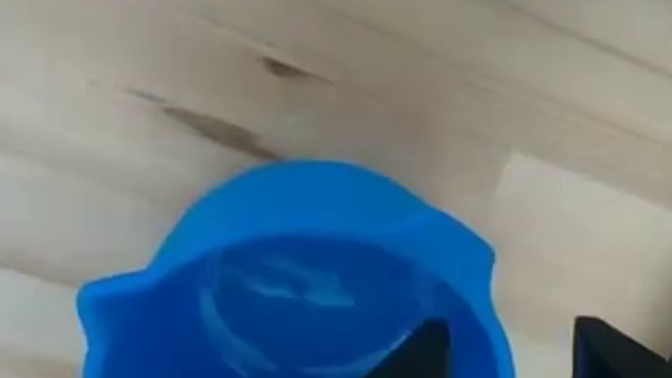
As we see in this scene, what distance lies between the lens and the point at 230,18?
0.518 ft

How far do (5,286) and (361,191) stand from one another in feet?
0.314

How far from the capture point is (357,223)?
126mm

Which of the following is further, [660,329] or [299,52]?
[660,329]

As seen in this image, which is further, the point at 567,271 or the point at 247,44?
the point at 567,271

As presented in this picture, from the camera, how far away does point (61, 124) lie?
0.552 ft

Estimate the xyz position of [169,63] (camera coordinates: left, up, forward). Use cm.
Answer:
(3.5, 2.7, 16.2)

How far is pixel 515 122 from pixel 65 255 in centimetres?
11.4

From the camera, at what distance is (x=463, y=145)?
16.8 cm

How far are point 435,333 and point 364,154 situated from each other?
0.080 meters

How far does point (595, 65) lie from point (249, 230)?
0.091 meters

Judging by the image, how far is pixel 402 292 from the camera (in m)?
0.179

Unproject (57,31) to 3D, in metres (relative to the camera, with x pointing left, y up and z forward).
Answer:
(0.058, 0.033, 0.160)

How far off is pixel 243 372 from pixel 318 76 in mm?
79

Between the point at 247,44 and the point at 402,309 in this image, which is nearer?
the point at 247,44

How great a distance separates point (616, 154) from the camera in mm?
168

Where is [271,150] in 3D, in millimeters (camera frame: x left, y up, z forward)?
(14, 9, 170)

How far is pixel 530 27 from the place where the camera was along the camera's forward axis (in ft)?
0.514

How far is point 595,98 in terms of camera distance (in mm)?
163

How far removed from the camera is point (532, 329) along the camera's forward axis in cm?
18.9

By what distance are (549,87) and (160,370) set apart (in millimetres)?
111
